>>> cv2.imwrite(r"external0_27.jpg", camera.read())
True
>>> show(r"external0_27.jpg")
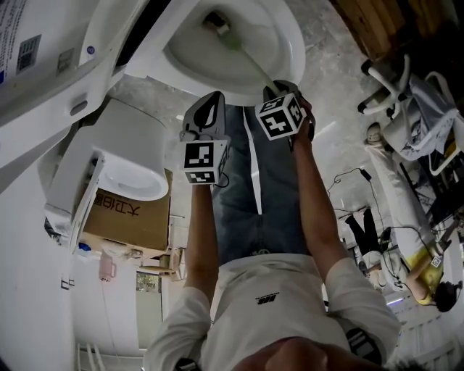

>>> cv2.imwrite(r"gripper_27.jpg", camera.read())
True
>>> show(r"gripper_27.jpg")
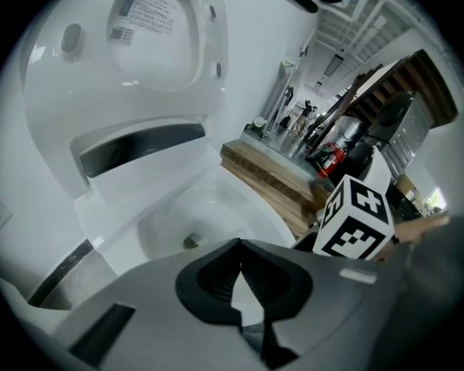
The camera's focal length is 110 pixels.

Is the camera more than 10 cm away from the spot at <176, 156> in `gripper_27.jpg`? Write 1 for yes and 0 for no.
1
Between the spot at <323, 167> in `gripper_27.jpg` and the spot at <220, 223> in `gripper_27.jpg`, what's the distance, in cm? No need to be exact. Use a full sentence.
The spot at <323, 167> in `gripper_27.jpg` and the spot at <220, 223> in `gripper_27.jpg` are 152 cm apart.
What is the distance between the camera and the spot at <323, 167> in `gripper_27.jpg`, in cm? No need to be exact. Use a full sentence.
From the lens, the spot at <323, 167> in `gripper_27.jpg` is about 121 cm away.
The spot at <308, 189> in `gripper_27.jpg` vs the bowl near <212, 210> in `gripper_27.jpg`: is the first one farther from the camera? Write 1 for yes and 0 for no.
1
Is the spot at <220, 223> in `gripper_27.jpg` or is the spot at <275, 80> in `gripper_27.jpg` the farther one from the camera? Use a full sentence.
Measured from the camera, the farther of the spot at <220, 223> in `gripper_27.jpg` and the spot at <275, 80> in `gripper_27.jpg` is the spot at <275, 80> in `gripper_27.jpg`.
